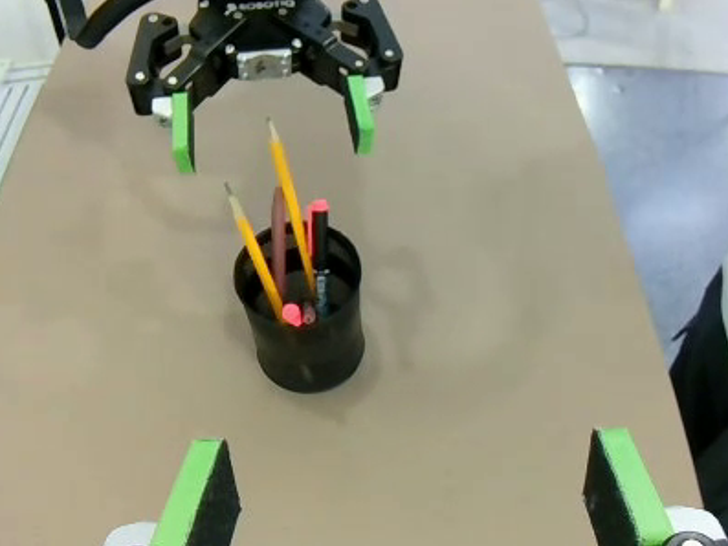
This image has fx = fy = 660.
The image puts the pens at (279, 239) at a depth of 43 centimeters.
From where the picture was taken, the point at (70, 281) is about 54 centimeters away.
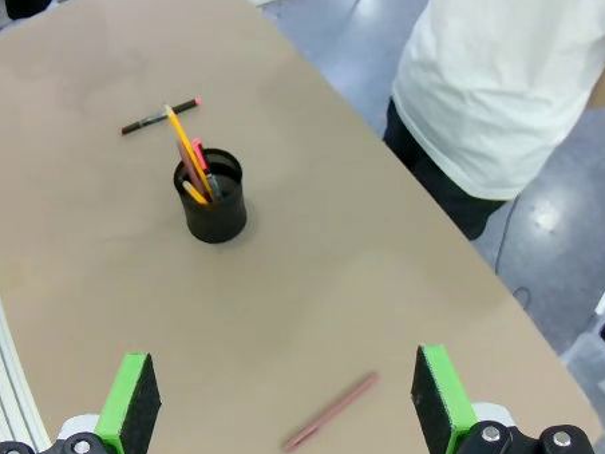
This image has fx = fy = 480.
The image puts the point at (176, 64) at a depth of 80 centimeters.
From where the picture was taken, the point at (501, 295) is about 61 centimeters away.
